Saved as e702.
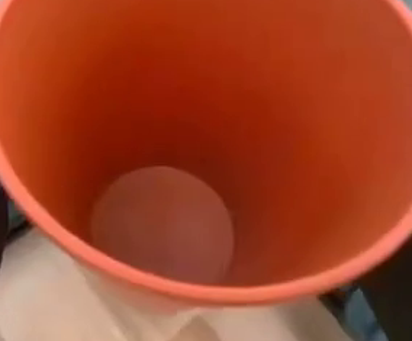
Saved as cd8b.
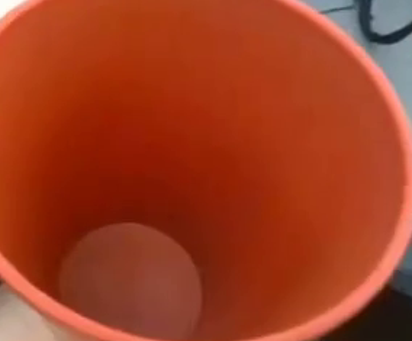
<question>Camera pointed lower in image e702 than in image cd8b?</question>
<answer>Yes</answer>
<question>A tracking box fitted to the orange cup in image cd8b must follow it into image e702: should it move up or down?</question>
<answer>Up</answer>
